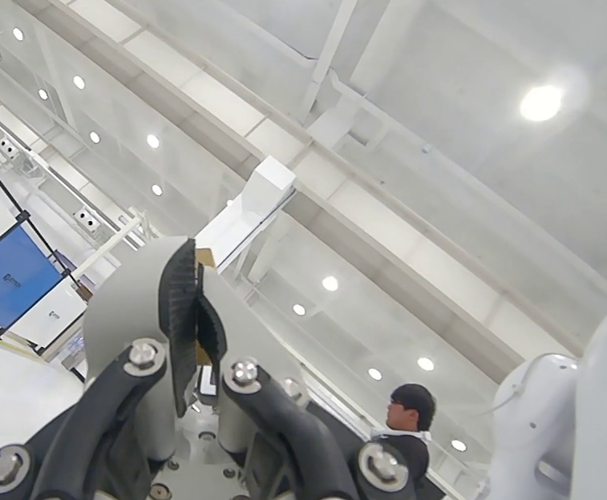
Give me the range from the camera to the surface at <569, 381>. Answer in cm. 46.1 centimetres
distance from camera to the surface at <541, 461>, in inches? 17.0 inches
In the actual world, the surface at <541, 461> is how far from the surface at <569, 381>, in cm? 9.0 centimetres
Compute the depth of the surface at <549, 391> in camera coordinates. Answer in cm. 46.3 centimetres
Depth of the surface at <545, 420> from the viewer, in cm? 44.6 centimetres
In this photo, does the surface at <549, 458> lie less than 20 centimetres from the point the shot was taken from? No
